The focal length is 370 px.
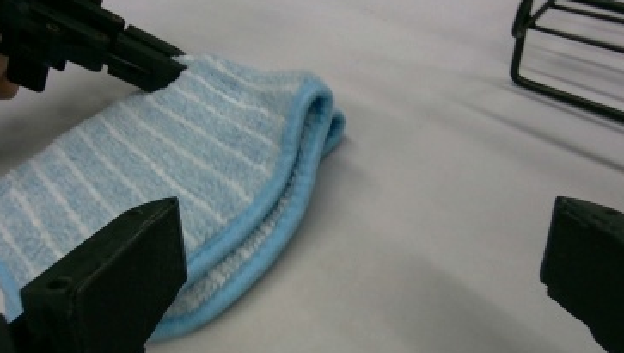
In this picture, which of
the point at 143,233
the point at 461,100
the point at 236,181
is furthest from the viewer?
the point at 461,100

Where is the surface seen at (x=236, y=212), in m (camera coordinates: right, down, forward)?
(-0.031, 0.015, 0.157)

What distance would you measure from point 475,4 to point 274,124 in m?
0.161

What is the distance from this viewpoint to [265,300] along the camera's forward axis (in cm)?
15.1

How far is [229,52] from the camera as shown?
266 millimetres

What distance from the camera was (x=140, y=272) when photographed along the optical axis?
7.4cm

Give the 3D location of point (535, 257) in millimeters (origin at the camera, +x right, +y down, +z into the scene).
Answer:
(84, 30, 136)

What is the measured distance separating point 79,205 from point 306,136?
0.372 ft

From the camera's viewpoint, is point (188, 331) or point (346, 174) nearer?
point (188, 331)

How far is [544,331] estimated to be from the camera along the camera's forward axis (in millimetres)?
121

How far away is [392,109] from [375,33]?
0.071 metres

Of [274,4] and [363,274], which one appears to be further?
[274,4]

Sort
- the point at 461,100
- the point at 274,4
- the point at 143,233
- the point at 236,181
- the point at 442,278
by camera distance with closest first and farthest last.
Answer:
1. the point at 143,233
2. the point at 442,278
3. the point at 236,181
4. the point at 461,100
5. the point at 274,4

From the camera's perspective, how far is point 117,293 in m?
0.068

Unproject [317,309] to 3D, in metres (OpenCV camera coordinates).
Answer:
(0.002, 0.052, 0.144)

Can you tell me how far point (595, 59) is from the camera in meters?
0.186

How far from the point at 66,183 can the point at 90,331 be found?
0.159m

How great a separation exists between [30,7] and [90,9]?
1.47 inches

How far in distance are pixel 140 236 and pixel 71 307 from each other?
19 millimetres

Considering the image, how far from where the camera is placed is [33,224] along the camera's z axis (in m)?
0.179

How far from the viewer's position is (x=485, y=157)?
0.167m

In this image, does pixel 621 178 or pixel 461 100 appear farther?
pixel 461 100

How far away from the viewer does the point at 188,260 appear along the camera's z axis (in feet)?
0.476
